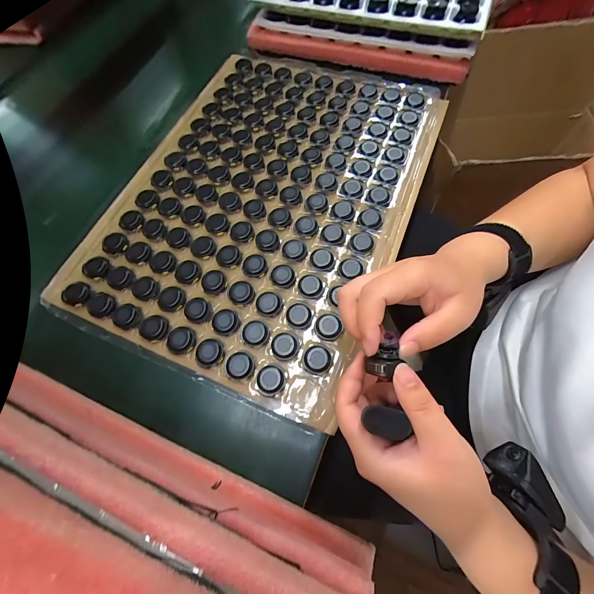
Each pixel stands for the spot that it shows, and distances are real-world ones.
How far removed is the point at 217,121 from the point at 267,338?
0.35 meters

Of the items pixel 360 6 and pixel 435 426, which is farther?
pixel 360 6

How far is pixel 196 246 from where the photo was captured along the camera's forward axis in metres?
0.34

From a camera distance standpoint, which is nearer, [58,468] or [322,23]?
[58,468]

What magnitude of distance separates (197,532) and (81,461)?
0.08 m

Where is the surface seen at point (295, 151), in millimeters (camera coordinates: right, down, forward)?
(-2, -206, 383)

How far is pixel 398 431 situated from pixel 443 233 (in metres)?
0.56

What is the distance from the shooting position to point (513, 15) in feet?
3.03

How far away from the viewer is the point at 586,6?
3.032ft

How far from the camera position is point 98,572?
0.315 feet

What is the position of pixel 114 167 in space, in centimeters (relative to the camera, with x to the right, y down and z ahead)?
(-80.5, -57.4, 119.4)

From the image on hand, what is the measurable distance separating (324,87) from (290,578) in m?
0.56

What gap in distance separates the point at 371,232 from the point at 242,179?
7.42 inches

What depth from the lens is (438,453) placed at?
16.0cm

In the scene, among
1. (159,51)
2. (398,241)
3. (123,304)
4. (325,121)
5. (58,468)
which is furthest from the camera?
(159,51)

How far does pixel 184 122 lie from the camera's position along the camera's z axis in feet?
1.38

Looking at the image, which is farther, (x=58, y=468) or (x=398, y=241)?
(x=398, y=241)

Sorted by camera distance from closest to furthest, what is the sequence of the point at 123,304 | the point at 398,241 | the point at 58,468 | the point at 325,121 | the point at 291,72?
1. the point at 58,468
2. the point at 123,304
3. the point at 398,241
4. the point at 325,121
5. the point at 291,72

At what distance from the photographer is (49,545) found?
3.91 inches

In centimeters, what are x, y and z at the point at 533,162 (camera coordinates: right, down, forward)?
(41.8, -23.9, 47.9)

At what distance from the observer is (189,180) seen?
37.2cm

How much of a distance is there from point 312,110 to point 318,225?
207 mm

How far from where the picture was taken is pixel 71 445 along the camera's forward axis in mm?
162
